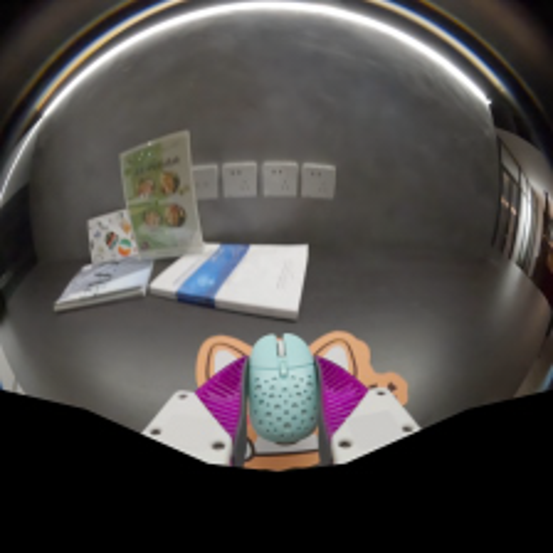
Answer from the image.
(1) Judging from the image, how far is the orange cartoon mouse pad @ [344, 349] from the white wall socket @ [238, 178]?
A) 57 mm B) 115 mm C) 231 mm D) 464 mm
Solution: D
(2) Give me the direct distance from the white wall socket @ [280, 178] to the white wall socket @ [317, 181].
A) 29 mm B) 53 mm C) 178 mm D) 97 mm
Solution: D
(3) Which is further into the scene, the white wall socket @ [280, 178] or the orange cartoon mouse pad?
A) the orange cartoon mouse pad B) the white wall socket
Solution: B
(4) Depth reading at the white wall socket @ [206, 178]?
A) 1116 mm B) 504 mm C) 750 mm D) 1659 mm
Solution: B
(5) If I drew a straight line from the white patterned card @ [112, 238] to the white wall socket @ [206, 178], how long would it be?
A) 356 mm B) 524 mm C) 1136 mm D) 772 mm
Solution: A
